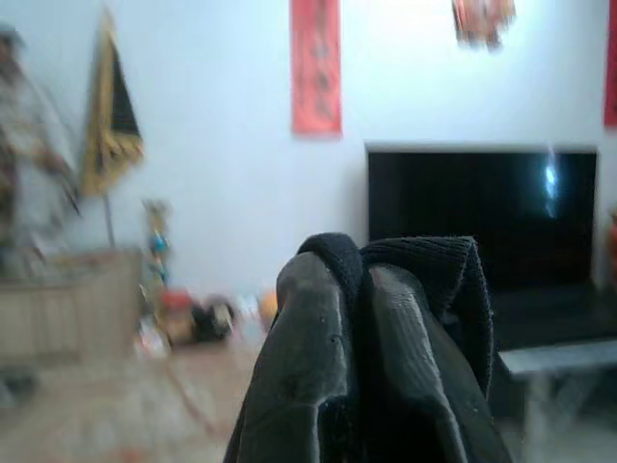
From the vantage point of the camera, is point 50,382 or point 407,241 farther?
point 50,382

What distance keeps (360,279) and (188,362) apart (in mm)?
836

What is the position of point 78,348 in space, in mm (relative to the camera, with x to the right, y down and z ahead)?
(-532, 268, 897)

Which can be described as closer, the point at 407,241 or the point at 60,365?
the point at 407,241

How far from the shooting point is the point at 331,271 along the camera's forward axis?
0.081 meters

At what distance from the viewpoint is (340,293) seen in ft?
0.241

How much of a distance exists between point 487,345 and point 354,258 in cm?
4.3

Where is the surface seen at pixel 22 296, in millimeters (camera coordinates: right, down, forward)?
(-616, 138, 836)

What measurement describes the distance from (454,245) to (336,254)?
0.031 m

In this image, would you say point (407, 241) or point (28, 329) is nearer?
point (407, 241)

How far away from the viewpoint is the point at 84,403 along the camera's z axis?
73.9 cm

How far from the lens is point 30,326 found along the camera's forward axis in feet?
2.781

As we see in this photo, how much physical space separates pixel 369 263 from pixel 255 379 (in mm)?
40

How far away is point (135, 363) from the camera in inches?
32.86

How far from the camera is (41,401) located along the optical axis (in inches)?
29.79

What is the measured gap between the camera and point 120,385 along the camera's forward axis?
773 mm

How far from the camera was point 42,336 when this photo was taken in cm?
85.5
